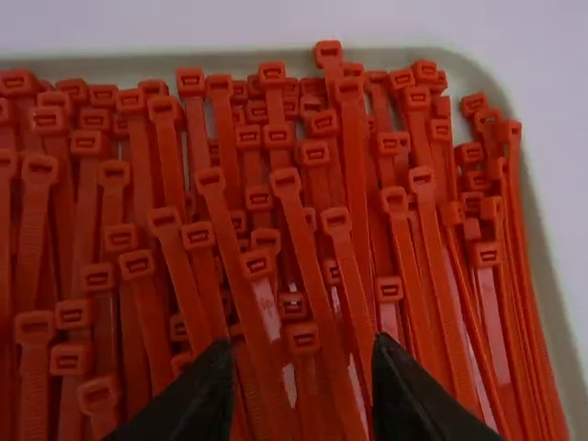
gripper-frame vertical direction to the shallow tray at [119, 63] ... up
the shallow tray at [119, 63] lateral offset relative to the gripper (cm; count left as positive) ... +6.3
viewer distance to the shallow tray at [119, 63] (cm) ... 12.2
